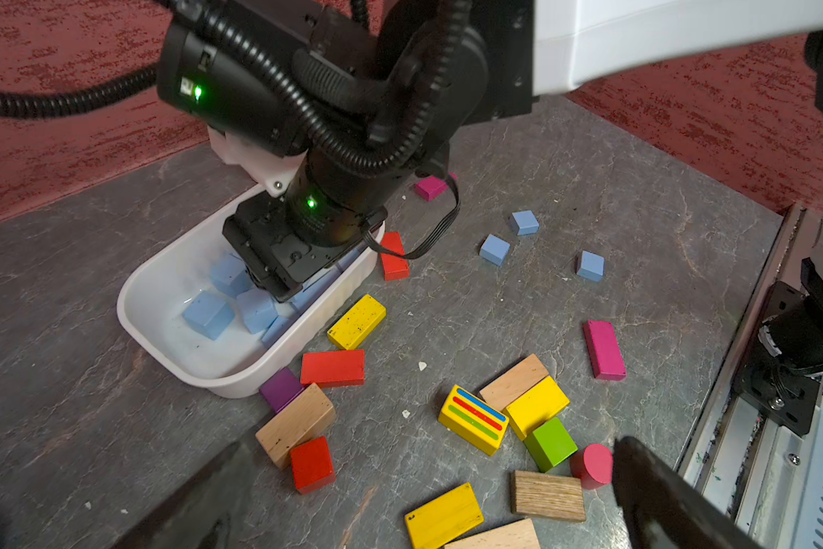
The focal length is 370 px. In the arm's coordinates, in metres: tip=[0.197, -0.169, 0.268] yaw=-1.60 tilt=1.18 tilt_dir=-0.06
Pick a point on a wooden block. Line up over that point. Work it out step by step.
Wooden block: pixel (546, 495)
Where the gripper would land: (403, 542)
Offset right in the picture: about 0.119 m
Offset up in the picture: about 0.029 m
Picture right, in the arm's axes = (cos(yaw), sin(yaw)) = (cos(-1.60), sin(-1.60)) = (-0.029, -1.000)
Picture up, in the arm's axes = (-sin(yaw), cos(yaw)) = (1.000, -0.029)
Move = offset right * picture right + offset up * picture up = 0.119 * (-0.029, -1.000) + 0.029 * (1.000, -0.029) = (0.026, -0.120) m
New position = tip + move = (0.197, -0.169) + (0.026, -0.120) = (0.223, -0.289) m
Distance to move = sqrt(0.026^2 + (-0.120)^2) = 0.123 m
Already lined up (within 0.02 m)? 0.123 >= 0.02, so no
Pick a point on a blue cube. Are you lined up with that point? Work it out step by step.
Blue cube: pixel (210, 314)
Where the gripper would land: (403, 542)
Offset right in the picture: about -0.201 m
Offset up in the picture: about 0.165 m
Picture right, in the arm's axes = (cos(yaw), sin(yaw)) = (cos(-1.60), sin(-1.60)) = (-0.029, -1.000)
Picture up, in the arm's axes = (-sin(yaw), cos(yaw)) = (1.000, -0.029)
Move = offset right * picture right + offset up * picture up = -0.201 * (-0.029, -1.000) + 0.165 * (1.000, -0.029) = (0.171, 0.196) m
New position = tip + move = (0.197, -0.169) + (0.171, 0.196) = (0.368, 0.027) m
Distance to move = sqrt(0.171^2 + 0.196^2) = 0.260 m
Lined up (within 0.02 m)? 0.260 >= 0.02, so no
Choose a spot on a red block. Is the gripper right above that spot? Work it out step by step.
Red block: pixel (311, 457)
Where the gripper would land: (403, 542)
Offset right in the picture: about -0.078 m
Offset up in the picture: about 0.050 m
Picture right, in the arm's axes = (cos(yaw), sin(yaw)) = (cos(-1.60), sin(-1.60)) = (-0.029, -1.000)
Picture up, in the arm's axes = (-sin(yaw), cos(yaw)) = (1.000, -0.029)
Move = offset right * picture right + offset up * picture up = -0.078 * (-0.029, -1.000) + 0.050 * (1.000, -0.029) = (0.052, 0.077) m
New position = tip + move = (0.197, -0.169) + (0.052, 0.077) = (0.249, -0.092) m
Distance to move = sqrt(0.052^2 + 0.077^2) = 0.093 m
Lined up (within 0.02 m)? 0.093 >= 0.02, so no
